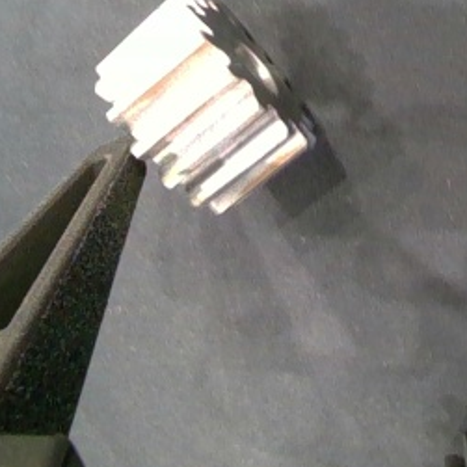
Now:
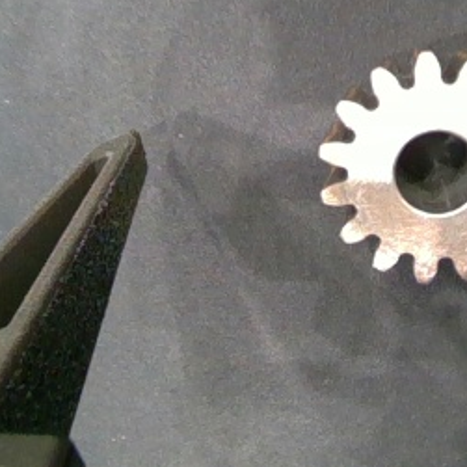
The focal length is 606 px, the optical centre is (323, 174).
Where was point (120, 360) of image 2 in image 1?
hidden
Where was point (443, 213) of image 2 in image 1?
moved
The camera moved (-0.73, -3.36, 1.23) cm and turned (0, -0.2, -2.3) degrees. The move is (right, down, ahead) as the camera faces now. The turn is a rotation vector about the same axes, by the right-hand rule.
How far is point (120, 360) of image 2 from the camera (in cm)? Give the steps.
In image 1: hidden, so can't triangulate
Estimated depth ≈ 15.2 cm
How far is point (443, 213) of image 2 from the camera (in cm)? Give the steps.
In image 1: it moved, so can't triangulate
Estimated depth ≈ 11.6 cm
